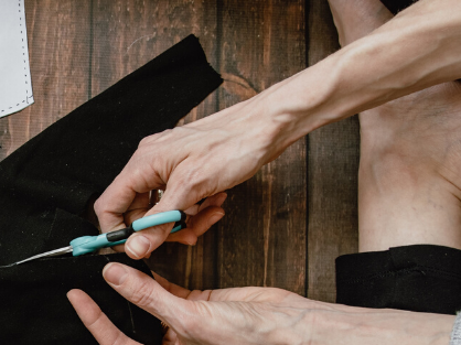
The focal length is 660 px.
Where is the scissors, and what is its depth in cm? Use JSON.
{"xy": [115, 235], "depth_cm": 46.2}
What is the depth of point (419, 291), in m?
0.501
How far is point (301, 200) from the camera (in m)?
0.578
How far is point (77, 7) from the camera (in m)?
0.570
